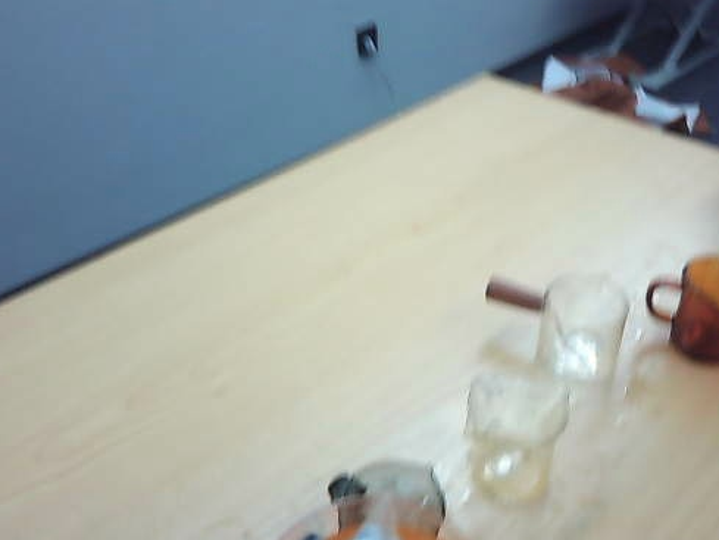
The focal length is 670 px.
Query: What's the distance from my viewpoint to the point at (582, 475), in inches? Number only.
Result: 16.6
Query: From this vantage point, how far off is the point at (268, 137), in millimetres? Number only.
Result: 2125
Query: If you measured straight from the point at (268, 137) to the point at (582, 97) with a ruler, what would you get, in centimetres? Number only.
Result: 130.7
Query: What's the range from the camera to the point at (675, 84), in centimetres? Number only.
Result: 273.2
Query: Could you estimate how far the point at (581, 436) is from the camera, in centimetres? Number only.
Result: 44.6
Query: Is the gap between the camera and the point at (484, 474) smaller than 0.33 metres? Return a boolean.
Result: false
